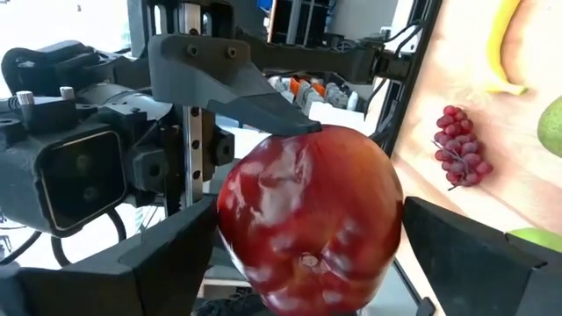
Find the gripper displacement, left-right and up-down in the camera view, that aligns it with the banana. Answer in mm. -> 268 to the right, 21 up
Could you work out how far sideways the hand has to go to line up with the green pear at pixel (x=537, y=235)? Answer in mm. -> 238 to the right
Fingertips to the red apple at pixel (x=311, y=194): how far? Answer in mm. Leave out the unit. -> 21
